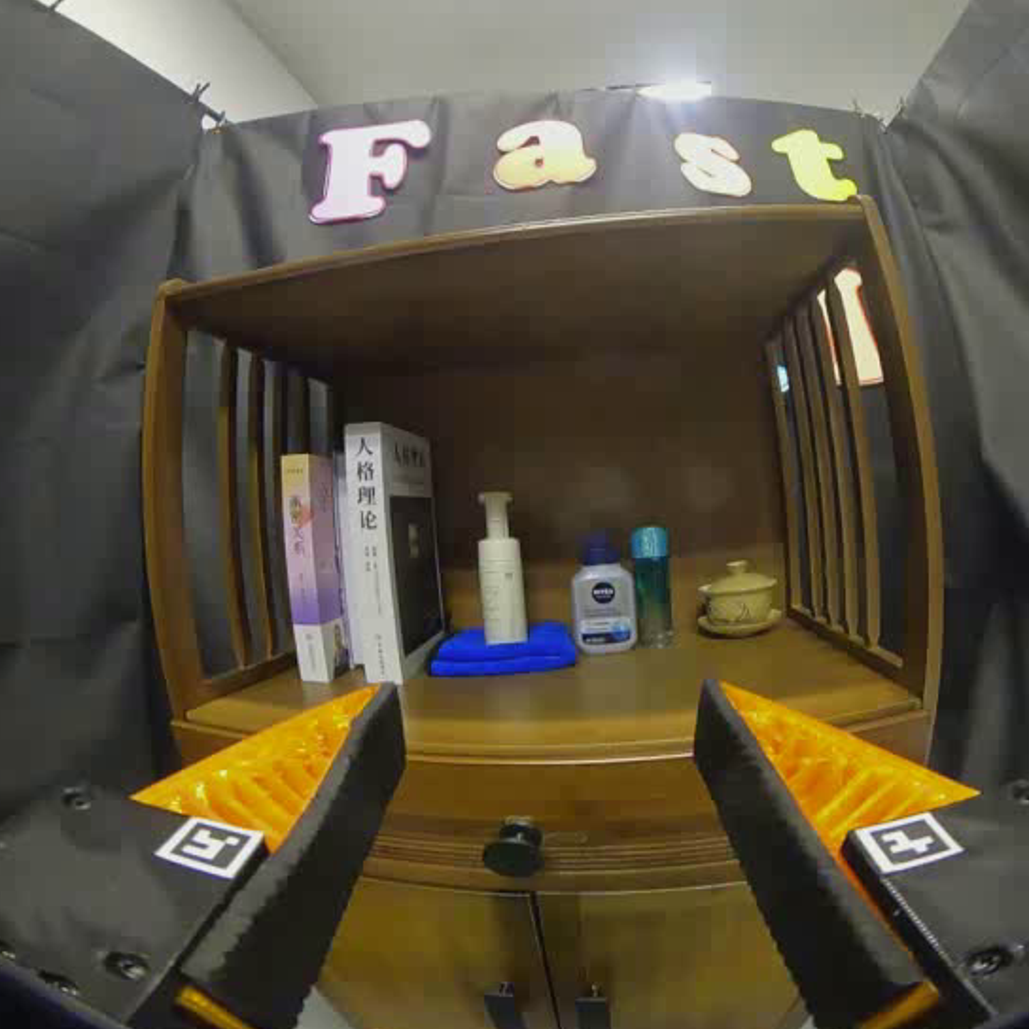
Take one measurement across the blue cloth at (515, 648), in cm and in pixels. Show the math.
Actual span ≈ 13.2 cm
Edge pixels: (432, 656), (574, 643)
Span in pixels = sqrt((574 - 432)^2 + (656 - 643)^2) = 143 px
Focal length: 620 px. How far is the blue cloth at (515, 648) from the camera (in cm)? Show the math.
Distance from the camera = focal length * actual span / span in pixels = 620 * 13.2 / 143 = 57.2 cm
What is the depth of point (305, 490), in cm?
52.0
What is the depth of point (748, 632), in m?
0.584
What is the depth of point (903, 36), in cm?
177.8
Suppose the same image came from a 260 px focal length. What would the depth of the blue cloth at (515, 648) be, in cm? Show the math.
Distance from the camera = focal length * actual span / span in pixels = 260 * 13.2 / 143 = 24.0 cm
